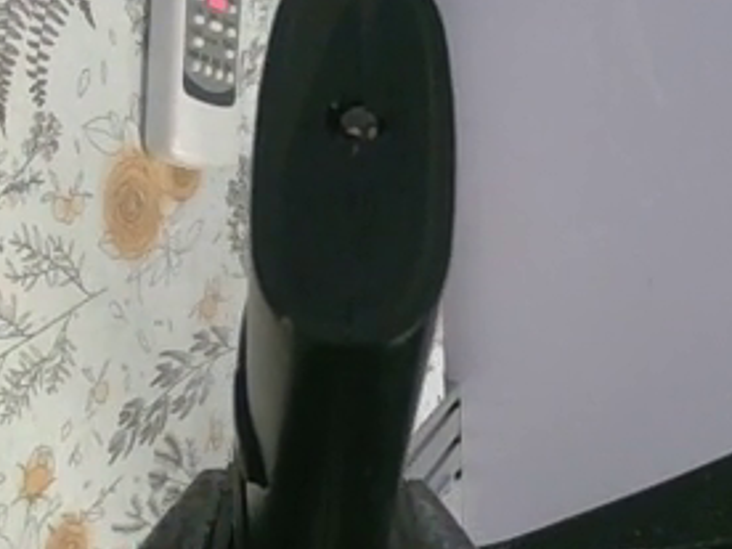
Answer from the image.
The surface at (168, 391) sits 0.501 m from the camera.
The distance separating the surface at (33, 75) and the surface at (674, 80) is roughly 0.479 m.
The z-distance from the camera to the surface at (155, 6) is 0.470 m.
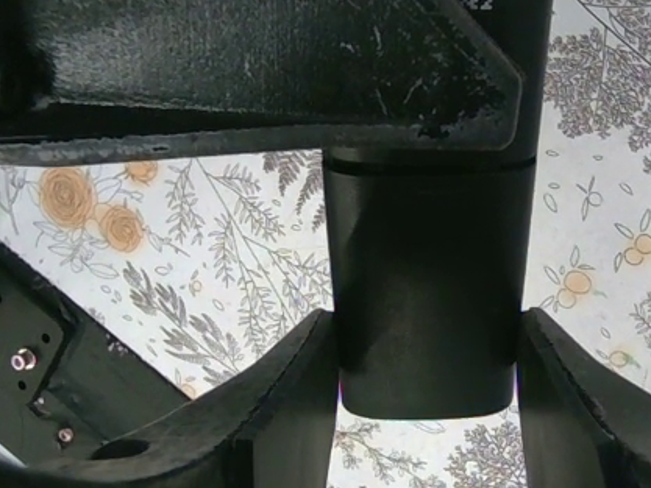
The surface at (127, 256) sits 0.415 m from the camera.
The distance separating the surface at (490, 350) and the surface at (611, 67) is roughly 0.211 m.
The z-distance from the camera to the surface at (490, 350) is 0.131 m.
